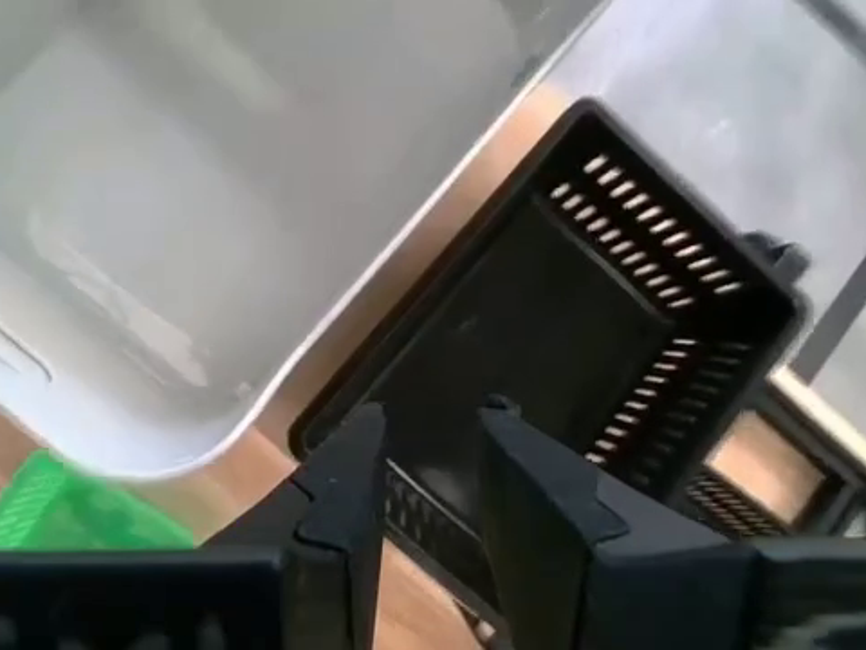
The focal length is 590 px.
To get the white bin near (119, 253) out of the picture by the shortest sideways route, do I slide it left or right?
(a) left
(b) right
Answer: a
Trimming one side off the image so that the black basket near (596, 307) stays in, which side goes, the right or left?
(a) right
(b) left
Answer: b
If you kept only the pixel columns with index above width / 2, would the part of the white bin near (119, 253) still be visible?
(a) no
(b) yes
Answer: a
